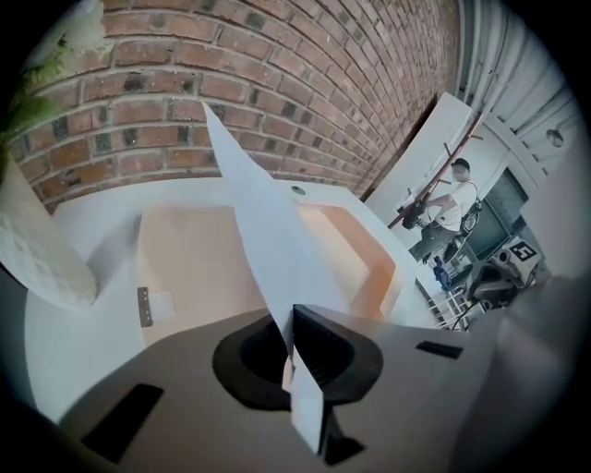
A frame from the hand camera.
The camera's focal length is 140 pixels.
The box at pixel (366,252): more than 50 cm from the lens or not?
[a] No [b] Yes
[a] No
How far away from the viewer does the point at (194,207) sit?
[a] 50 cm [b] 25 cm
[b] 25 cm
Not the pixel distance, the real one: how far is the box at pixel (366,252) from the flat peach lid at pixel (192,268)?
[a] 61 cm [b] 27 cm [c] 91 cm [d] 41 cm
[d] 41 cm
